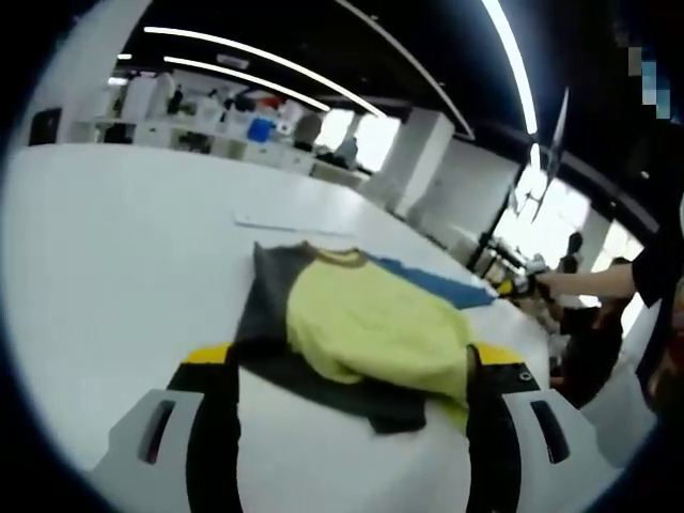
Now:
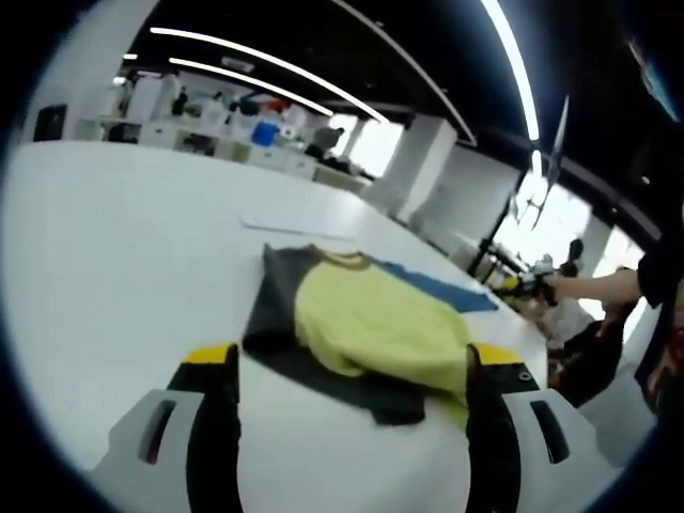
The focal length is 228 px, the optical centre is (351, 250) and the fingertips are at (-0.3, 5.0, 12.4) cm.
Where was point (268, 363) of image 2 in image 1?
[260, 372]
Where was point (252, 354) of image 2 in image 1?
[243, 362]
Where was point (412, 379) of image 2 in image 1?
[411, 386]
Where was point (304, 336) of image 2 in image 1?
[296, 341]
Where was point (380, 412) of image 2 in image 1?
[378, 420]
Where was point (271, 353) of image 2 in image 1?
[263, 360]
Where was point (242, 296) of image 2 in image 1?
[233, 297]
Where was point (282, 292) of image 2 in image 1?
[273, 293]
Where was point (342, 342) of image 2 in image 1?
[337, 347]
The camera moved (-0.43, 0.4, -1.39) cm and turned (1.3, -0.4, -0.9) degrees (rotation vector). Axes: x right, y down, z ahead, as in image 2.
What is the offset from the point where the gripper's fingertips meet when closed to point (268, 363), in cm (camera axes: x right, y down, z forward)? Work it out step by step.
Same point in image 1: (260, 372)
Lens distortion: too large to triangulate
Depth: about 16.5 cm
Right of the camera: about -6.9 cm
Down from the camera: about 9.5 cm
From the fingertips = (right, down, depth) - fingertips = (-6.9, 9.5, 16.5) - (-0.3, 5.0, 12.4) = (-6.6, 4.5, 4.1) cm
Is that point where the fingertips would close? no
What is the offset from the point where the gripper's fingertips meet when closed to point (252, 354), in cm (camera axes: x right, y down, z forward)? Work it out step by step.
Same point in image 1: (243, 362)
Lens distortion: too large to triangulate
Depth: about 16.5 cm
Right of the camera: about -8.3 cm
Down from the camera: about 8.7 cm
From the fingertips = (right, down, depth) - fingertips = (-8.3, 8.7, 16.5) - (-0.3, 5.0, 12.4) = (-8.0, 3.7, 4.1) cm
Is that point where the fingertips would close? no
